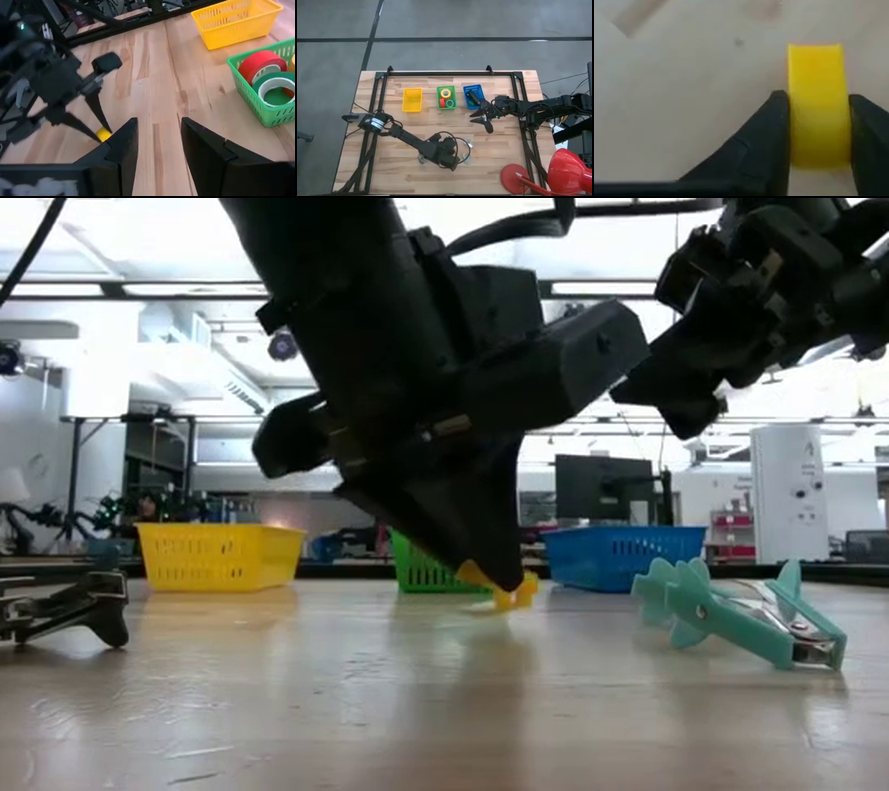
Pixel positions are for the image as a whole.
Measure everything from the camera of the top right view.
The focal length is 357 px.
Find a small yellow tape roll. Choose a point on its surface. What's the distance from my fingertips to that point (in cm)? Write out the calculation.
Where the fingertips would meet: at (819, 109), depth ≈ 11.0 cm
Small yellow tape roll: at (816, 93), depth ≈ 10.9 cm
Ahead = object depth - fingertip depth = 10.9 - 11.0 = -0.1 cm
Right of the fingertips ≈ -0.1 cm
Down from the fingertips ≈ -0.5 cm
Total distance = √(ahead² + right² + down²) = √((-0.1)² + (-0.1)² + (-0.5)²) = 0.5 cm
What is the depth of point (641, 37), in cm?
14.5
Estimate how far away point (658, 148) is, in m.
0.13
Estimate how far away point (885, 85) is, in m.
0.14
